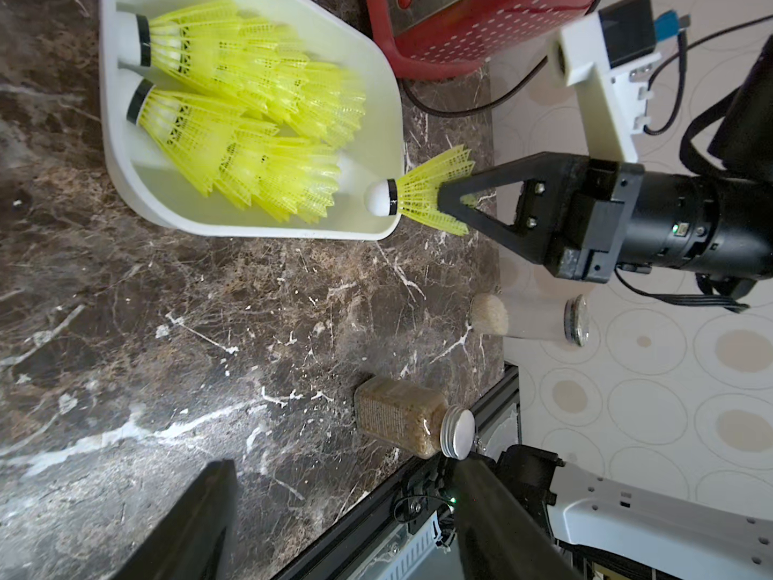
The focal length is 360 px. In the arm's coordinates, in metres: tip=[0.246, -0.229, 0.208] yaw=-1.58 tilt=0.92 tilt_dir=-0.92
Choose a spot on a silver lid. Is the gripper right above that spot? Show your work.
Silver lid: at (458, 433)
Going straight down, the gripper lands at: (122, 367)
Gap right in the image ≈ 0.237 m
Gap up in the image ≈ -0.073 m
Image right, in the arm's axes = (cos(yaw), sin(yaw)) = (cos(-1.58), sin(-1.58)) = (-0.009, -1.000)
Image up, in the arm's axes = (-sin(yaw), cos(yaw)) = (1.000, -0.009)
Move = gap right × image right + gap up × image up = 0.237 × (-0.009, -1.000) + (-0.073) × (1.000, -0.009) = (-0.075, -0.236) m
New position = tip + move = (0.246, -0.229) + (-0.075, -0.236) = (0.171, -0.465) m
Length of the move = √((-0.075)² + (-0.236)²) = 0.248 m
Lined up (within 0.02 m)? 0.248 ≥ 0.02, so no
